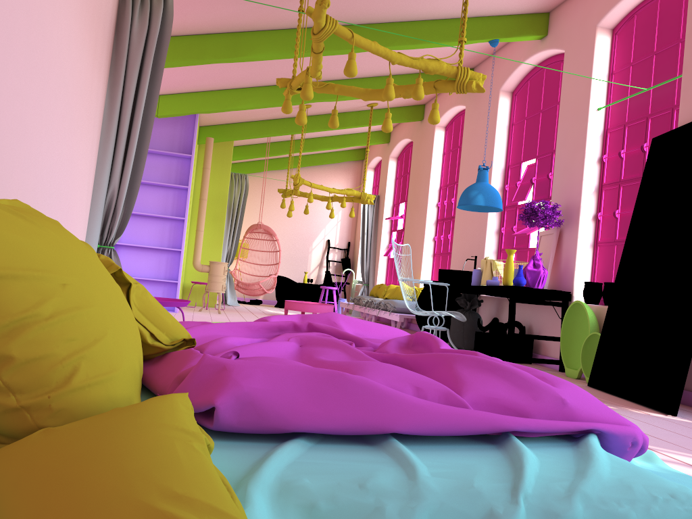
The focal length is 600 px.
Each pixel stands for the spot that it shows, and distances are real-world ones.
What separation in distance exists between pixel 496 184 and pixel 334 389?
703 cm

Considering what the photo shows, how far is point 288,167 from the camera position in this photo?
36.3 ft

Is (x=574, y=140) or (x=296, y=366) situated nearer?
(x=296, y=366)

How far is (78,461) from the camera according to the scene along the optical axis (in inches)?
41.2

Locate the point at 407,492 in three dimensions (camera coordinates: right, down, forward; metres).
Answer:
(0.14, 0.52, 1.38)

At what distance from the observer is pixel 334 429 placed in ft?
5.18

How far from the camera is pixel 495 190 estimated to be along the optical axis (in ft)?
22.4

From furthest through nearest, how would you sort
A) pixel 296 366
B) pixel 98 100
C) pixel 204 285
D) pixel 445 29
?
pixel 204 285 > pixel 445 29 > pixel 98 100 > pixel 296 366

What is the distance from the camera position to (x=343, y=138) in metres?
12.8

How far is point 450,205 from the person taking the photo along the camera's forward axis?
998cm

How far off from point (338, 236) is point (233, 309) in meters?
4.48

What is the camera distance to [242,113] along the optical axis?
9661 millimetres

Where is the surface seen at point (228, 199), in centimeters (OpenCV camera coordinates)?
(-245, -141, 1254)

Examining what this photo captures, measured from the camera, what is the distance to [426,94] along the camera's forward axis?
5053 mm

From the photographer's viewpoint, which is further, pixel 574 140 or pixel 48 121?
pixel 574 140

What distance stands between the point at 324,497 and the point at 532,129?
7.15 meters

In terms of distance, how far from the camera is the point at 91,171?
409 centimetres

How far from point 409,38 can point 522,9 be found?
1.39 m

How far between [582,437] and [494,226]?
645 centimetres

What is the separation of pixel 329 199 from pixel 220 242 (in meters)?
2.37

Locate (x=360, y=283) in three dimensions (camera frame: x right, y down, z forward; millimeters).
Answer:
(341, 400, 14045)

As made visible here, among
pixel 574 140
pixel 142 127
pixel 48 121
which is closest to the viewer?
pixel 48 121
